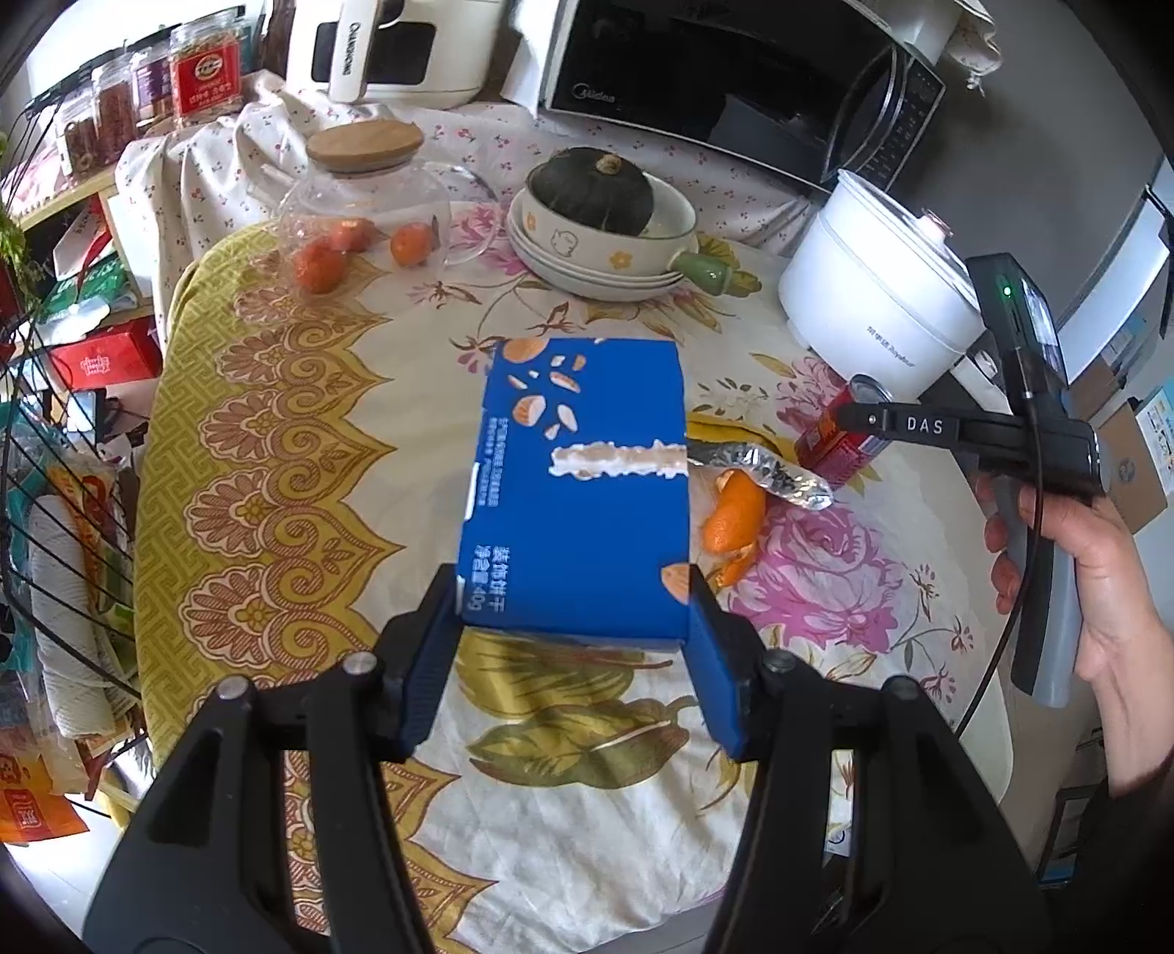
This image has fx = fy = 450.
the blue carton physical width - 5.6 cm.
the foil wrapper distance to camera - 24.0 cm.
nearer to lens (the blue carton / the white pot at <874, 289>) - The blue carton.
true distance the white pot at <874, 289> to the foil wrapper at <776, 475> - 23.4 cm.
